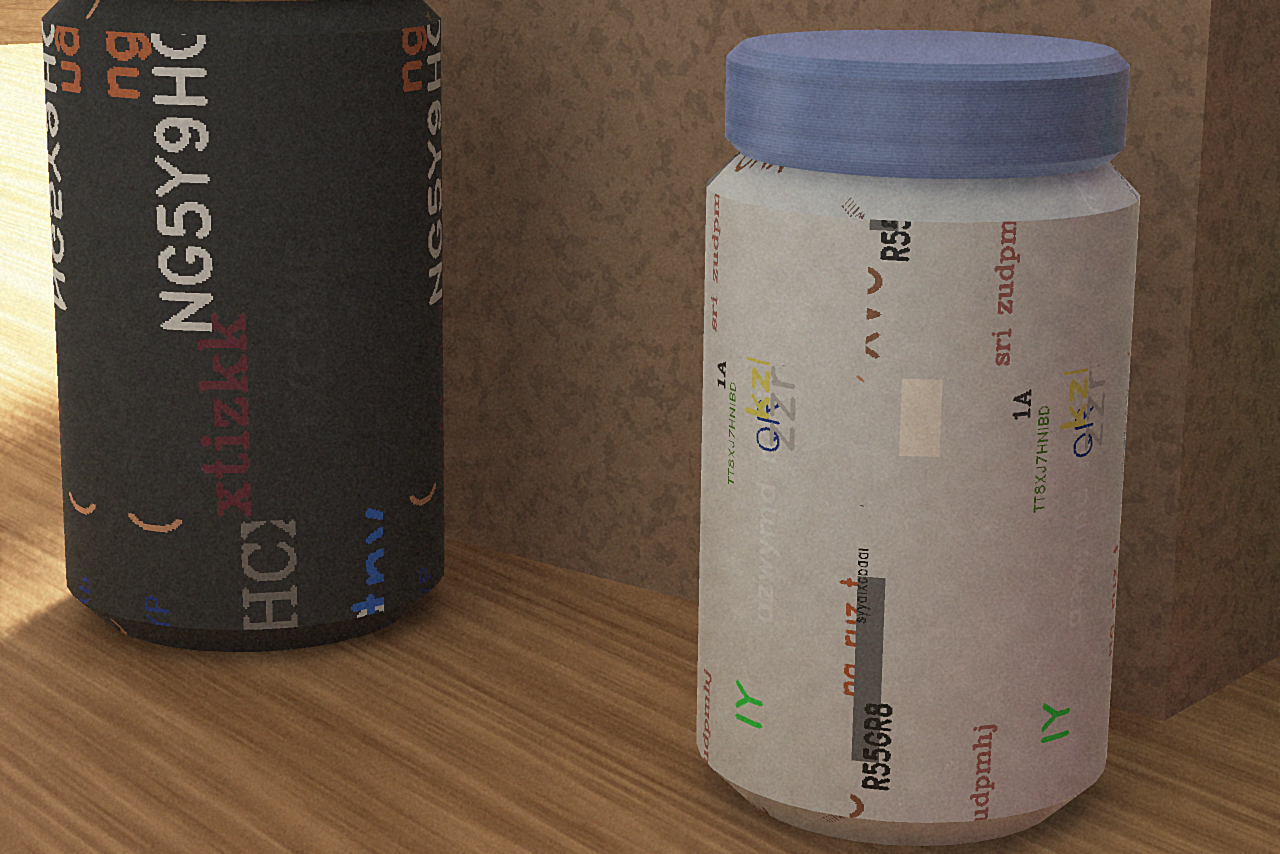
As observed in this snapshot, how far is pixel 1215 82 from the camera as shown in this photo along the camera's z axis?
382mm

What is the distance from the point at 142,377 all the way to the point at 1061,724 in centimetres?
16.3

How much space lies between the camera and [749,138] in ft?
1.121

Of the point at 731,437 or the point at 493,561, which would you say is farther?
the point at 493,561

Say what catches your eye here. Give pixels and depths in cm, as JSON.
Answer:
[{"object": "jar", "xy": [914, 429], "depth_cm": 33.3}]

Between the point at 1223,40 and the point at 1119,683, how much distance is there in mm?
104

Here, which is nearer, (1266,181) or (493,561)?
(1266,181)

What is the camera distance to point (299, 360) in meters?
0.415

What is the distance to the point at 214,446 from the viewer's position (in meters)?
0.416

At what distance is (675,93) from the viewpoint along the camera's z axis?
44.3 cm

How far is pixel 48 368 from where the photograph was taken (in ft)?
2.117

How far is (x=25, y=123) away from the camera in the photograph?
1.138m

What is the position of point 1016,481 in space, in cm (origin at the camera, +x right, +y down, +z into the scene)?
(5.0, 0.7, 33.6)

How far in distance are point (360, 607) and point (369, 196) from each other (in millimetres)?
71

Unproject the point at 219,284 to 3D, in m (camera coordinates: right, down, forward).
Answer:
(-0.068, -0.023, 0.409)

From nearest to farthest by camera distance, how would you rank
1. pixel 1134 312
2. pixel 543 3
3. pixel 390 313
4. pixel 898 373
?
pixel 898 373 → pixel 1134 312 → pixel 390 313 → pixel 543 3

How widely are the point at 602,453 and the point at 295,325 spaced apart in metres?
0.078

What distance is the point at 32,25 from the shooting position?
334.7cm
